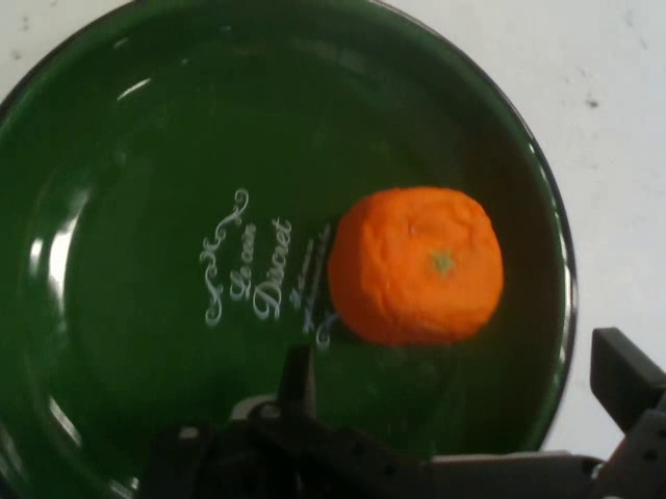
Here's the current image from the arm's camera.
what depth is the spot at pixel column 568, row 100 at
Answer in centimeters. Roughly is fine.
About 29 centimeters.
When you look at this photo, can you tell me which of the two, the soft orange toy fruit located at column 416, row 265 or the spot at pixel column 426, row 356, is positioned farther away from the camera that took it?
The spot at pixel column 426, row 356, I'd say.
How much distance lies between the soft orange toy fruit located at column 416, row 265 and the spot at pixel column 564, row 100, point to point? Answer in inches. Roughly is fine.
Estimated: 5 inches.
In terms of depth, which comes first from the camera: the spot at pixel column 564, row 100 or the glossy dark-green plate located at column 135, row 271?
The glossy dark-green plate located at column 135, row 271 is closer.
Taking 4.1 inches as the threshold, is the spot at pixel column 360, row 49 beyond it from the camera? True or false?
true
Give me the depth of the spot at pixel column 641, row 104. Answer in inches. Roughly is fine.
Maybe 12 inches.
